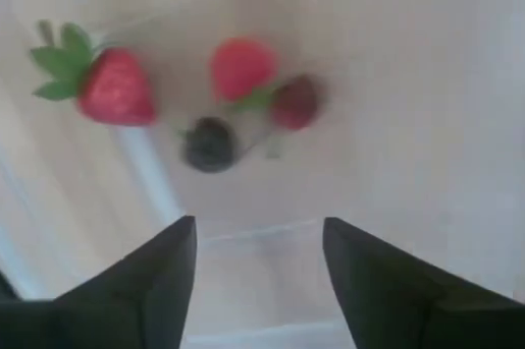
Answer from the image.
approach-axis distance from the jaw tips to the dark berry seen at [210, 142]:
2.2 in
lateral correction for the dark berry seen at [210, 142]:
Left
